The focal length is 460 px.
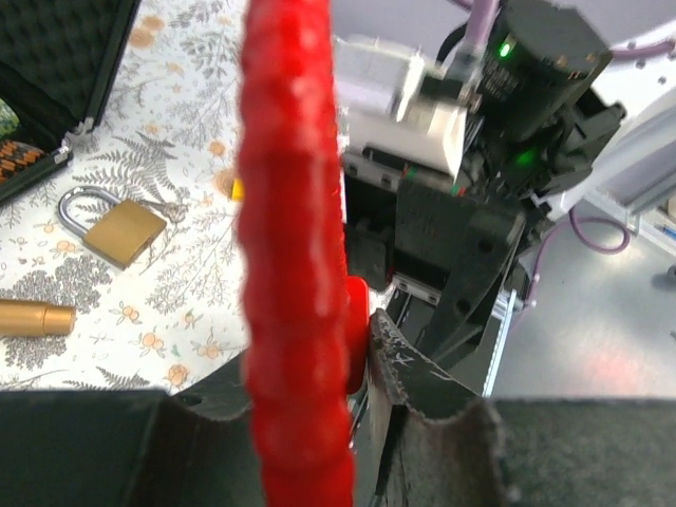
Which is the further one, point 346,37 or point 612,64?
point 346,37

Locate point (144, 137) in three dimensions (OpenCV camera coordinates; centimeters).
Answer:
(-23.3, -13.9, 54.7)

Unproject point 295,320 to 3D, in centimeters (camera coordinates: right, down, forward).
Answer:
(-0.6, 1.0, 6.5)

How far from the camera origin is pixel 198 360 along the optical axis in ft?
1.446

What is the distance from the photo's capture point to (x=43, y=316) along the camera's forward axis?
39.4 cm

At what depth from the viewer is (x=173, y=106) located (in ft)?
1.919

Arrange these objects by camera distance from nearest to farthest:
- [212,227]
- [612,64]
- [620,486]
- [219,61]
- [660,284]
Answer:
[620,486], [612,64], [212,227], [219,61], [660,284]

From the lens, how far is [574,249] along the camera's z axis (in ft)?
2.259

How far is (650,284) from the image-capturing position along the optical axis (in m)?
0.705

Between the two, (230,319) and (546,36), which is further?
(230,319)

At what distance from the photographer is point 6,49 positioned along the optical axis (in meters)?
0.483

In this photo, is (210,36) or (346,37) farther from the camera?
(346,37)

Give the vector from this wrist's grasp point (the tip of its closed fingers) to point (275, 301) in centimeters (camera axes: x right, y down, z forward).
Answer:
(-0.8, -1.4, -8.4)

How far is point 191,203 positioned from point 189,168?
0.051 meters

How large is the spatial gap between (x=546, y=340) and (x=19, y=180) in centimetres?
62.8

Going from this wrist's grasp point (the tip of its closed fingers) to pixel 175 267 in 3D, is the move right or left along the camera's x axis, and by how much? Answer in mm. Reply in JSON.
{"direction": "left", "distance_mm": 170}

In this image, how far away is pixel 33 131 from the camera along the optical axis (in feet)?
1.537

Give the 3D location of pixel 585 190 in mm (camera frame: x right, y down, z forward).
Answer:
(247, -63, 450)

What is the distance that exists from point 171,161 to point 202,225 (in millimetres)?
96

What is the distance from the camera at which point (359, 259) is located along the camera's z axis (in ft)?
0.900

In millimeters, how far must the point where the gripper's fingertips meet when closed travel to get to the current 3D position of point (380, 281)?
133

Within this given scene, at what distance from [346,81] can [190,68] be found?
0.525 meters

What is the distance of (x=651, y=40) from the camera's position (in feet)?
1.014

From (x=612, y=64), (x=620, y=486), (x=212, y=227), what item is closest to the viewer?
(x=620, y=486)

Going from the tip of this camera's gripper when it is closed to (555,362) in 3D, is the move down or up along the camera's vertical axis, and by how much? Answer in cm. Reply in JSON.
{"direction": "down", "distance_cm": 11.9}

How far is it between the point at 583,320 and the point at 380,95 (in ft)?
1.883

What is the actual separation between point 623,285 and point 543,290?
0.163 metres
